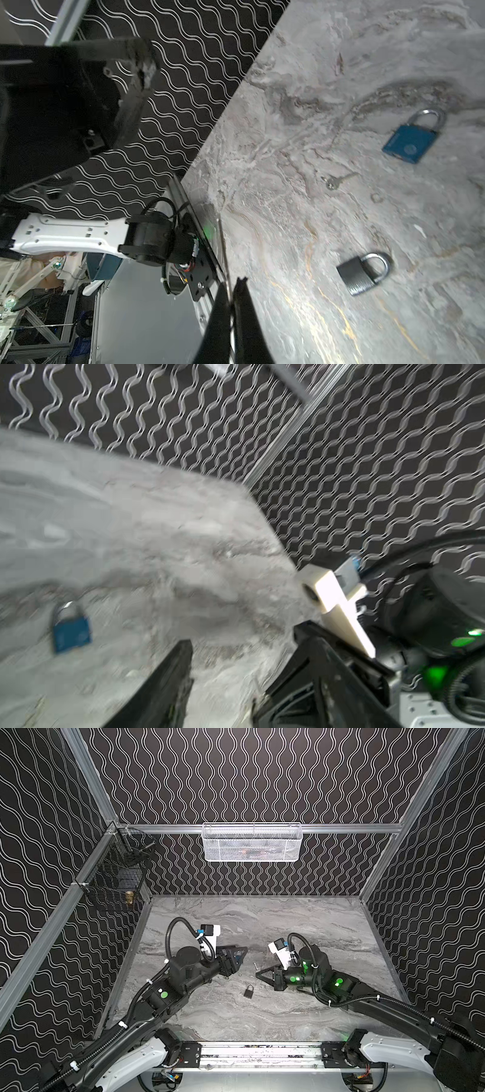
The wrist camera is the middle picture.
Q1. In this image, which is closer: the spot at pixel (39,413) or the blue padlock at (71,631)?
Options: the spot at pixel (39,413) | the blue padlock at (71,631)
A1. the blue padlock at (71,631)

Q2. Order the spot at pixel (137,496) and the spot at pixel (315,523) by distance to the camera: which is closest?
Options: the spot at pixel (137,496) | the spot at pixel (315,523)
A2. the spot at pixel (137,496)

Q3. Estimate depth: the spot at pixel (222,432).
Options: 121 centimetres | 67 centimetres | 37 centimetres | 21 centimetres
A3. 67 centimetres

